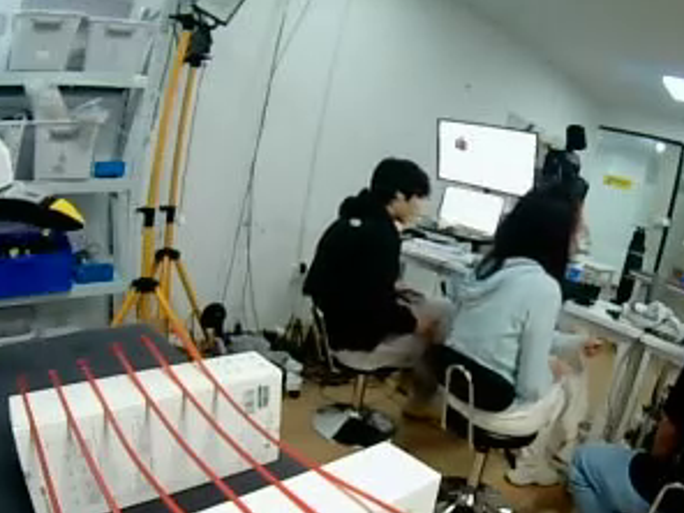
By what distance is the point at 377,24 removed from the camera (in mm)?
3128

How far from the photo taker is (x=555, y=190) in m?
1.300

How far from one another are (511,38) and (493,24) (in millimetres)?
312

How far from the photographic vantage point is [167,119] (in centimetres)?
179.2

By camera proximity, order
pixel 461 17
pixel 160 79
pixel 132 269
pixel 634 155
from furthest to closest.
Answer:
1. pixel 634 155
2. pixel 461 17
3. pixel 132 269
4. pixel 160 79

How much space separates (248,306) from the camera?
9.784 ft

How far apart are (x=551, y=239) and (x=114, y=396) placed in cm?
116.9

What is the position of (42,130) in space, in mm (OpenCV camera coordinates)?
(-1117, -517, 1526)

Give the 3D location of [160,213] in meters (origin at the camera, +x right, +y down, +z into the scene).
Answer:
(-0.914, -0.244, 2.341)

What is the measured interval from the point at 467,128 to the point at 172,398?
7.827 ft

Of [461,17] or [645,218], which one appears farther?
[645,218]

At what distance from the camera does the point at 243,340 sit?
215.8 cm

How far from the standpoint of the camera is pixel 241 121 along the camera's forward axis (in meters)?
2.701

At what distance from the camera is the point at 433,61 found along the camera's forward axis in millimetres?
3520

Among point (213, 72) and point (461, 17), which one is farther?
point (461, 17)

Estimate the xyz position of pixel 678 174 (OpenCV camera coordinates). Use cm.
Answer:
(361.2, -110.4, 443.7)

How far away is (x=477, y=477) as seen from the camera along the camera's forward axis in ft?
4.968

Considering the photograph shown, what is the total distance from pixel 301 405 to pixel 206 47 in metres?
1.674

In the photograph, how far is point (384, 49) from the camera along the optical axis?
3.209 m

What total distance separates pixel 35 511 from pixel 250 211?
8.500ft

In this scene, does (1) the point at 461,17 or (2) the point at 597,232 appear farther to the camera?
(2) the point at 597,232

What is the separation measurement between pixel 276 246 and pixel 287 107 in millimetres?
856

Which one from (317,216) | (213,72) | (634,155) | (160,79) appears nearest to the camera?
(160,79)
